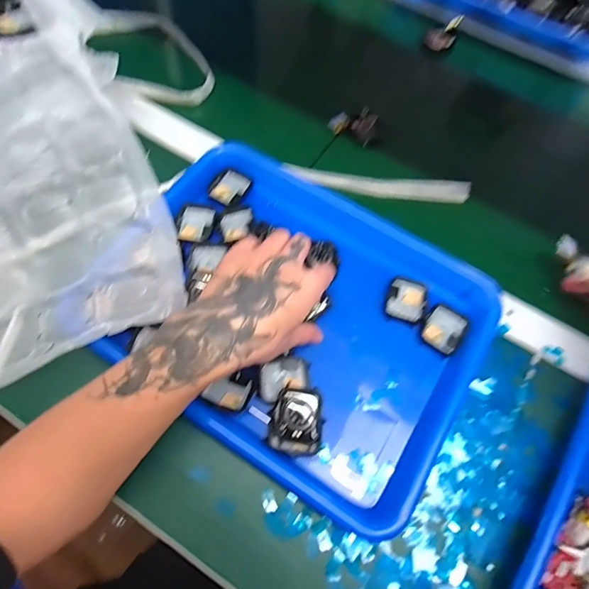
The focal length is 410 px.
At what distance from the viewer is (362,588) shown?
0.303 m

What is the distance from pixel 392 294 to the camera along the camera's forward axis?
0.396 m

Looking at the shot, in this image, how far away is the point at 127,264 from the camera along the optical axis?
1.185ft

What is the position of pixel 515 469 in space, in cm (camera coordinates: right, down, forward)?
(18.4, 14.5, 34.2)

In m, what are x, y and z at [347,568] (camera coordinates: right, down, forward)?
(0.040, 0.205, 0.308)

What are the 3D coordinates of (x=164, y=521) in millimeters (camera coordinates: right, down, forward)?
(-99, 173, 313)

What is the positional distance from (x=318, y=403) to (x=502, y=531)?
17.2cm

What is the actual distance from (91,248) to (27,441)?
0.538ft

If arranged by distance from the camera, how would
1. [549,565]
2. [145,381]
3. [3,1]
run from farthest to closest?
[3,1], [549,565], [145,381]

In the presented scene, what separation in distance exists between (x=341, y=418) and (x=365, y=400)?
28mm

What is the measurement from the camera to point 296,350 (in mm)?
368

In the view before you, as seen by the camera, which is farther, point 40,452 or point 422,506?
point 422,506

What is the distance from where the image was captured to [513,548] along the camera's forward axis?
0.316 m

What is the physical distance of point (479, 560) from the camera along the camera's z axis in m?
0.313

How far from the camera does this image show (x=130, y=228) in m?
0.369

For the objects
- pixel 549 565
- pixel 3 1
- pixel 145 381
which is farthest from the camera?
pixel 3 1

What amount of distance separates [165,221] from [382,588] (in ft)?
1.120

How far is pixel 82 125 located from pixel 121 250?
0.380 feet

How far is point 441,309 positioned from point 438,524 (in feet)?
0.596

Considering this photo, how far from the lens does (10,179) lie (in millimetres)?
368

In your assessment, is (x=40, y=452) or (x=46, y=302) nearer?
(x=40, y=452)

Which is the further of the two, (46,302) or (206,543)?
(46,302)

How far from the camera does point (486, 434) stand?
352 mm
